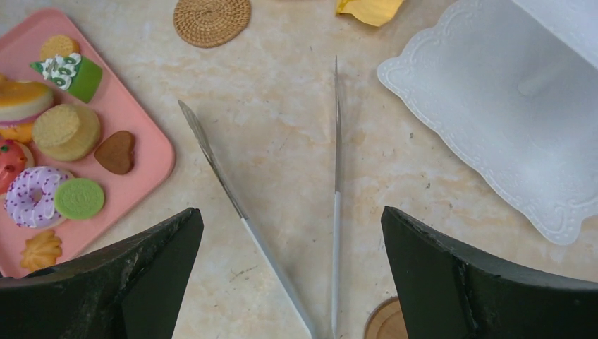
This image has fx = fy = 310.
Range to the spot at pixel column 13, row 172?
About 32.8 centimetres
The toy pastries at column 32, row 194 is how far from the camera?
About 32.1 centimetres
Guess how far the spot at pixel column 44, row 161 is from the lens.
About 35.6 centimetres
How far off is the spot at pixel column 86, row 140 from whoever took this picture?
About 33.3 centimetres
